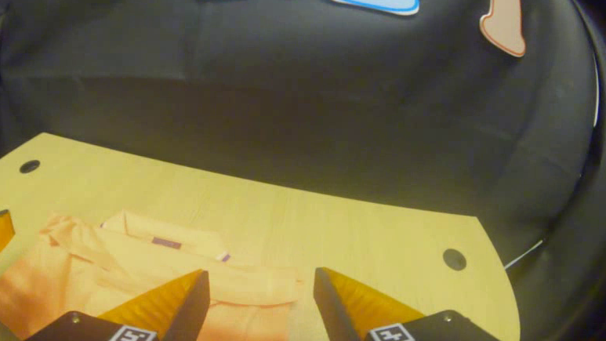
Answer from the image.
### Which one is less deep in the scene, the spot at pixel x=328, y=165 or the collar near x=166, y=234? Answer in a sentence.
The collar near x=166, y=234 sits closer.

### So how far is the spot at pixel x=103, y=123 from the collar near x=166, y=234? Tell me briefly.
About 315 millimeters.

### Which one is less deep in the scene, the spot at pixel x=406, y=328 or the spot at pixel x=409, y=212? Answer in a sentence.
The spot at pixel x=406, y=328 is nearer the lens.

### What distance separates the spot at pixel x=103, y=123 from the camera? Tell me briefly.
Close to 372 millimeters.

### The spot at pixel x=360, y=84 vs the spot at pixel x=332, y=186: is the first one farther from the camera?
No

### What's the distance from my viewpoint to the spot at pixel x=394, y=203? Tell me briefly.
Estimated at 456 millimeters.

